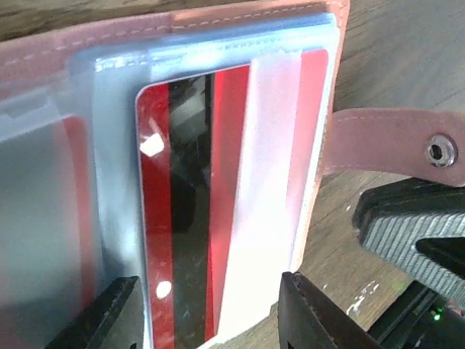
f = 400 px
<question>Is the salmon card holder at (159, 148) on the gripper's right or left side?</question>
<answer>left</answer>
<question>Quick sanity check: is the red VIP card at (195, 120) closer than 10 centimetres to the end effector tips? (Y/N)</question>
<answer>Y</answer>
